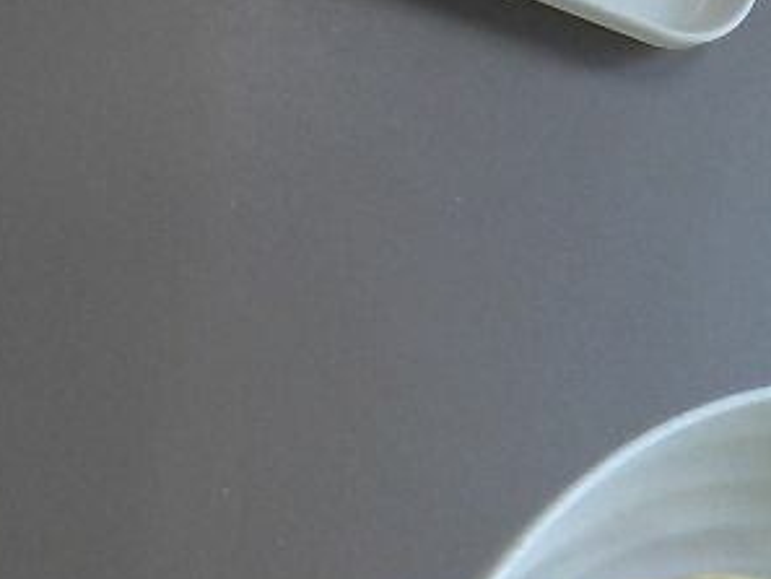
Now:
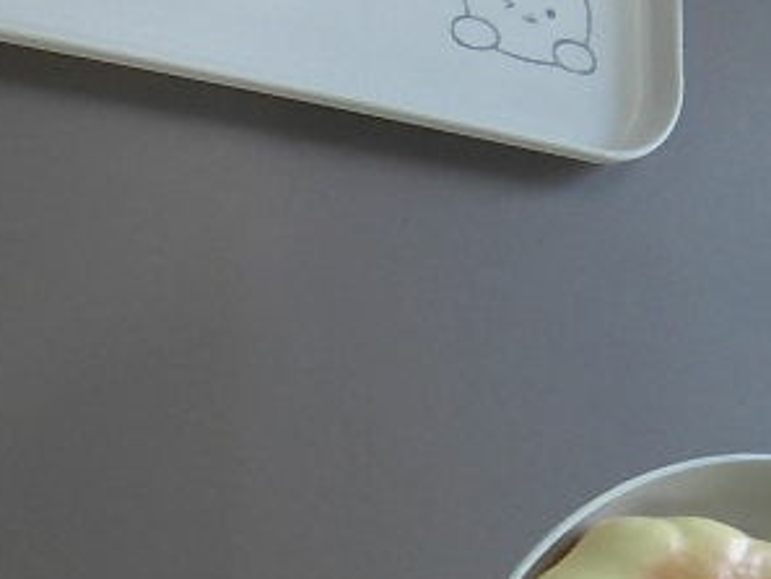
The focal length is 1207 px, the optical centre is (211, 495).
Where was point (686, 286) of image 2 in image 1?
[745, 201]
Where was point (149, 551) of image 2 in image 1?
[73, 398]
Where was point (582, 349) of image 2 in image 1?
[616, 251]
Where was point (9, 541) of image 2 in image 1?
out of view
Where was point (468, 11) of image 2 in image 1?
out of view
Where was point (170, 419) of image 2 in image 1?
[117, 251]
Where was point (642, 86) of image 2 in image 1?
out of view
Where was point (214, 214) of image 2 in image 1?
[198, 28]
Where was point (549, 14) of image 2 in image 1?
out of view
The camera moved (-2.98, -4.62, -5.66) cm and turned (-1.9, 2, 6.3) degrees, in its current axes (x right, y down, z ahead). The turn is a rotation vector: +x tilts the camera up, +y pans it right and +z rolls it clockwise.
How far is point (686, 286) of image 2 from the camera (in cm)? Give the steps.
In image 1: (745, 201)
Lens distortion: small
Without the rotation = (745, 201) rotated by (1.9, -2, -6.3) degrees = (663, 108)
Disparity in y = 108 - 286 = -178 px
Pixels from centre = 108 - 495 = -387 px
Depth = (focal length * move down - pixels from centre * move ahead) / disparity = (1207 * (-4.62) - (-387) * (-5.66)) / (-178) = (-5576.34 - 2190.42) / (-178) = -7766.76 / (-178) = 43.6 cm
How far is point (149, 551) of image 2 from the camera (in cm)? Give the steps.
In image 1: (73, 398)
Lens distortion: small
Without the rotation = (73, 398) rotated by (1.9, -2, -6.3) degrees = (18, 375)
Disparity in y = 375 - 551 = -176 px
Pixels from centre = 375 - 495 = -120 px
Depth = (focal length * move down - pixels from centre * move ahead) / disparity = (1207 * (-4.62) - (-120) * (-5.66)) / (-176) = (-5576.34 - 679.2) / (-176) = -6255.54 / (-176) = 35.5 cm
